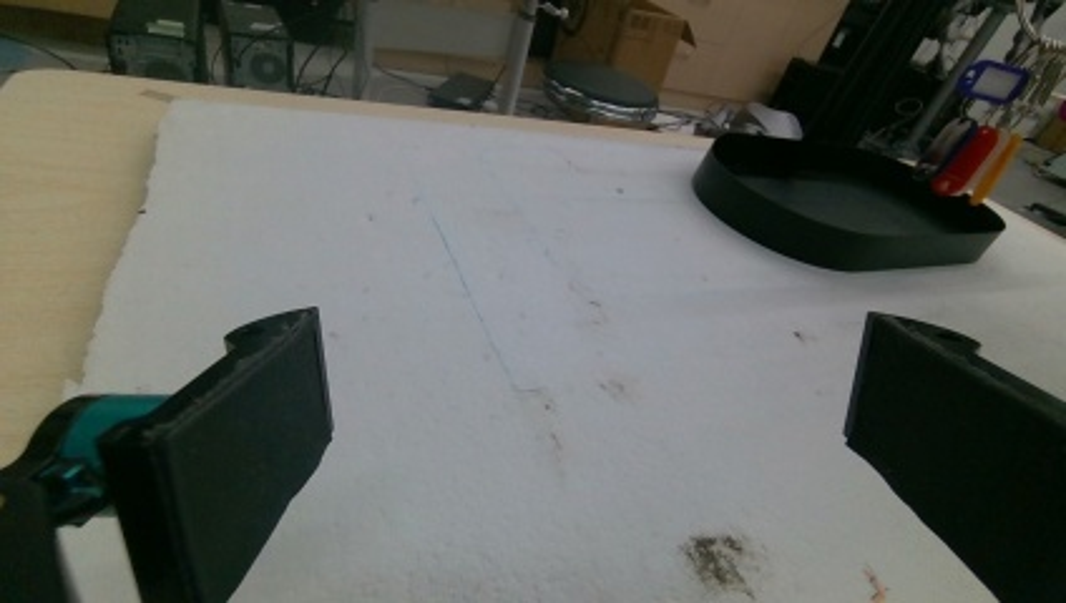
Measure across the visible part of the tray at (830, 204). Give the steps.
True size ≈ 23.5 cm
Edges: (698, 172), (988, 245)
Size in pixels = √((988 - 698)² + (245 - 172)²) = 299 px
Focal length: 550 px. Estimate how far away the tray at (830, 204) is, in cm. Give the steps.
Depth = focal length · true size / size in pixels = 550 · 23.5 / 299 = 43.2 cm
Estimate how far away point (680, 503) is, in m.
0.18
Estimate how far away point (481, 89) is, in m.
2.17
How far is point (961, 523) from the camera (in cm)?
7.3
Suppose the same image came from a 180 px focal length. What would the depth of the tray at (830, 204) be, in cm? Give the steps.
Depth = focal length · true size / size in pixels = 180 · 23.5 / 299 = 14.1 cm
